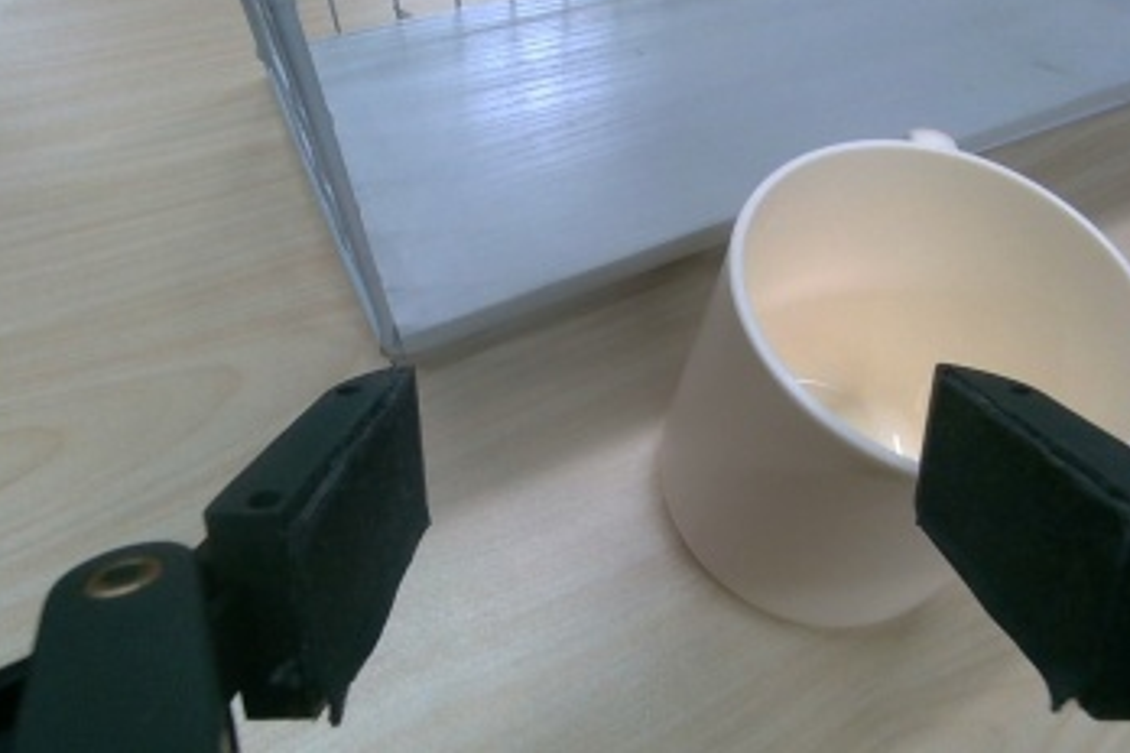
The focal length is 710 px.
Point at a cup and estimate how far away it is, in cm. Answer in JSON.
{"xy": [914, 261], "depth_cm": 17.5}
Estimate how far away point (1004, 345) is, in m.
0.170
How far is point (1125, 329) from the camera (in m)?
0.138
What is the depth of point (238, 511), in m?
0.064
